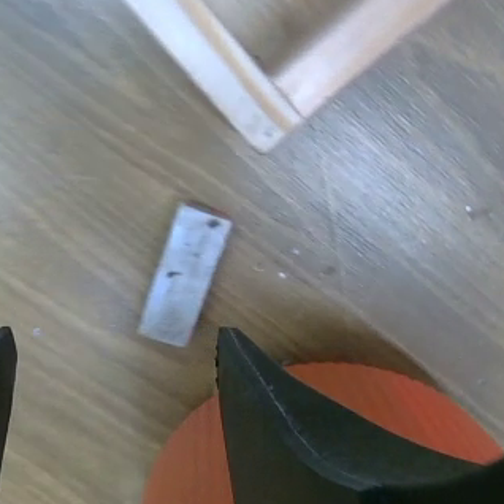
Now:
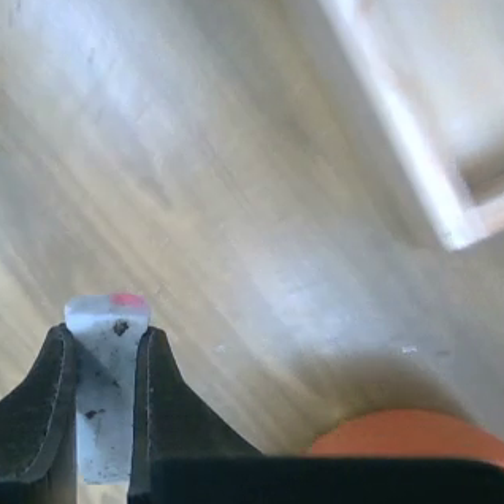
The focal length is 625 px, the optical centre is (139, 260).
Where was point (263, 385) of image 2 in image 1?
[105, 365]
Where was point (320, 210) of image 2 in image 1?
[105, 118]
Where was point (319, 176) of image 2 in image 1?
[88, 71]
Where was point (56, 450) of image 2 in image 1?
on the gripper
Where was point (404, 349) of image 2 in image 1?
[275, 277]
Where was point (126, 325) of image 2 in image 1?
moved
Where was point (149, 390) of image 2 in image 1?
on the gripper
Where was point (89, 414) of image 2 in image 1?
on the gripper
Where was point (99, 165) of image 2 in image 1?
out of view
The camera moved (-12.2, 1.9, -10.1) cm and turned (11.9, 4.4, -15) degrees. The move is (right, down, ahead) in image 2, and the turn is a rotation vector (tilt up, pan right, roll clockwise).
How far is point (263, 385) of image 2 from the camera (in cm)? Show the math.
Match in image 1: (105, 365)
Lens distortion: small
Corrected for the turn = (105, 365) rotated by (-11.9, -4.4, 15) degrees = (8, 485)
Parallax in x = 8 - 263 = -255 px
Pixels from centre = 8 - 139 = -131 px
Depth = (focal length × move right - pixels from centre × move ahead) / parallax = (625 × (-12.2) - (-131) × (-10.1)) / (-255) = (-7625 - 1323.1) / (-255) = -8948.1 / (-255) = 35.1 cm
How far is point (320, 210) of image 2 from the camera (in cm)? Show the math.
Match in image 1: (105, 118)
Lens distortion: small
Corrected for the turn = (105, 118) rotated by (-11.9, -4.4, 15) degrees = (79, 238)
Parallax in x = 79 - 320 = -241 px
Pixels from centre = 79 - 139 = -60 px
Depth = (focal length × move right - pixels from centre × move ahead) / parallax = (625 × (-12.2) - (-60) × (-10.1)) / (-241) = (-7625 - 606) / (-241) = -8231 / (-241) = 34.2 cm
